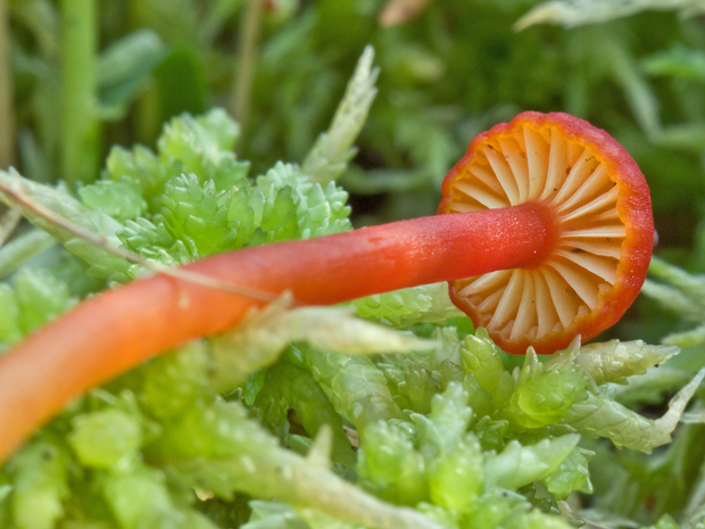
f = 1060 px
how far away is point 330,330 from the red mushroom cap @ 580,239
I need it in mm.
19
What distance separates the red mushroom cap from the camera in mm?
57
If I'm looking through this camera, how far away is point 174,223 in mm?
55
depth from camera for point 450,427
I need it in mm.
48
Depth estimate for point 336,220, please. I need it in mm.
57
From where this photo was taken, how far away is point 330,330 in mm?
44
